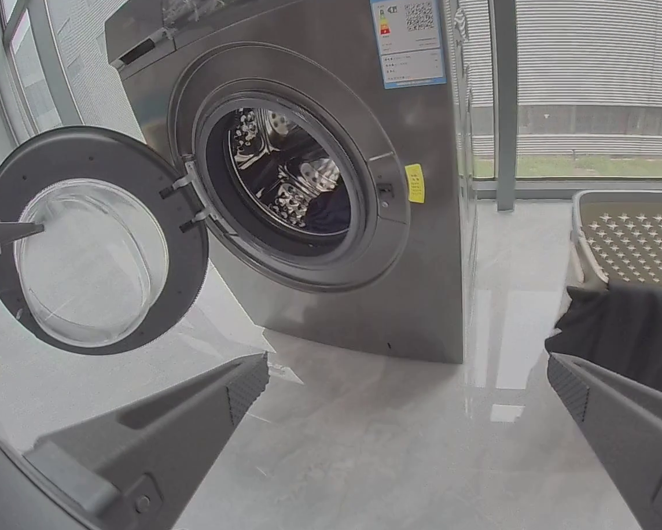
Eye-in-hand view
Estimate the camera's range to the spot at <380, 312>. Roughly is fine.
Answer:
Roughly 59 centimeters.
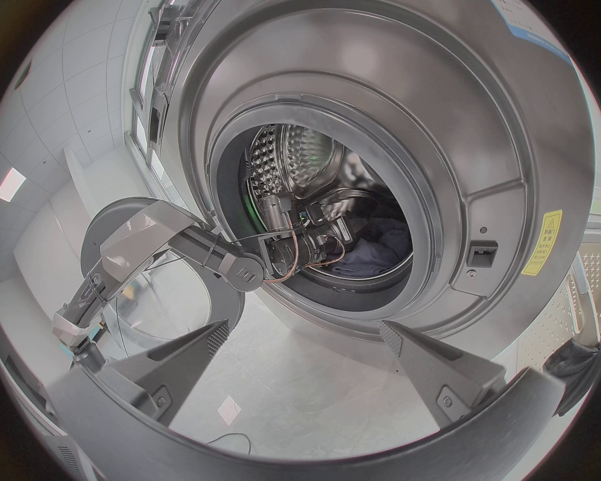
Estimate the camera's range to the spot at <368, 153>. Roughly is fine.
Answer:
Roughly 9 centimeters.
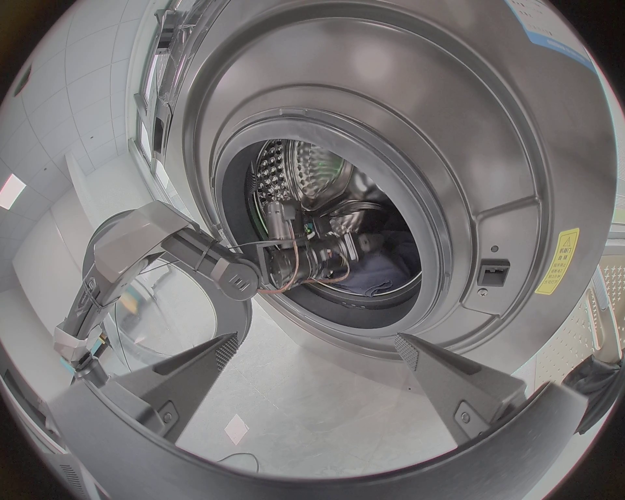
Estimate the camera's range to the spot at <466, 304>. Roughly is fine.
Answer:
Roughly 11 centimeters.
